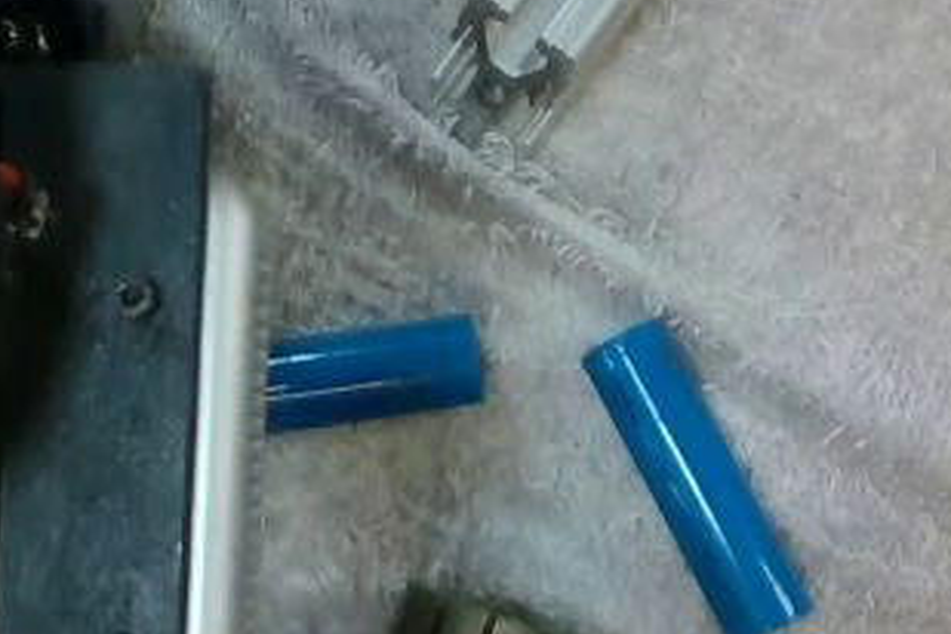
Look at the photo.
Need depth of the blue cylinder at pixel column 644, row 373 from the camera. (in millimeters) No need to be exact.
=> 361
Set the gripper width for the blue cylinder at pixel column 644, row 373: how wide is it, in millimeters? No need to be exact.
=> 16
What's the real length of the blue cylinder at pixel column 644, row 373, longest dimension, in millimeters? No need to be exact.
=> 63
